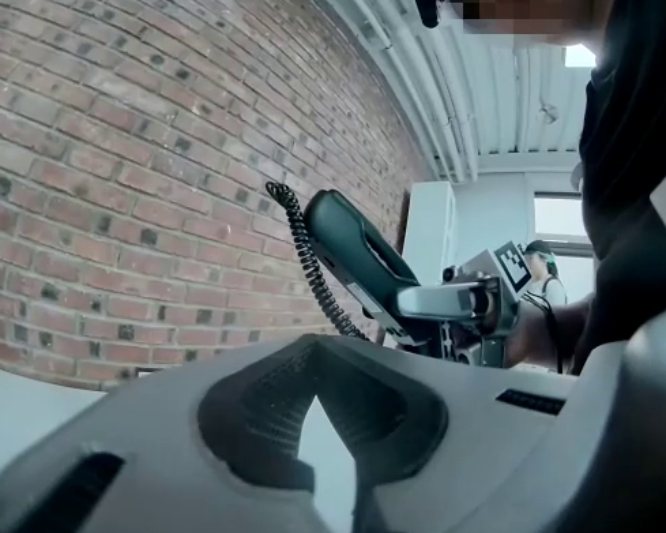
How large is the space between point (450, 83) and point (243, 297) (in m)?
1.734

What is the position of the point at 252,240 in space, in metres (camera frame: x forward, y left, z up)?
(0.582, 0.240, 0.074)

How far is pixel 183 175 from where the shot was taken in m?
0.390

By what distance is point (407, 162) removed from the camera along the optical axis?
4.805ft

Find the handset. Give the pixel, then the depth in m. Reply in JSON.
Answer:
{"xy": [356, 250], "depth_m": 0.178}

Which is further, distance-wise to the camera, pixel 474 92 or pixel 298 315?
pixel 474 92

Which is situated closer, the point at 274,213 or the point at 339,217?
the point at 339,217

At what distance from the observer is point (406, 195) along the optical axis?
1.492 meters

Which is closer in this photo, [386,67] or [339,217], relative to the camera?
[339,217]

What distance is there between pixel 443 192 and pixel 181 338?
1.543 m

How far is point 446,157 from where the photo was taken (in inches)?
74.43

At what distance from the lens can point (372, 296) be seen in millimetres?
184

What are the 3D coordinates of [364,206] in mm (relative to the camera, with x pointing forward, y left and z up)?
(1031, -166, 307)

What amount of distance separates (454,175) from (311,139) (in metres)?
2.168

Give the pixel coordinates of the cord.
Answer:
(303, 255)

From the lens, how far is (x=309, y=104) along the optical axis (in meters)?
0.640

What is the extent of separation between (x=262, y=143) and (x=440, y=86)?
153.0 centimetres

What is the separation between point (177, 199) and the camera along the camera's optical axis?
0.395 meters

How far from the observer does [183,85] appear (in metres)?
0.315
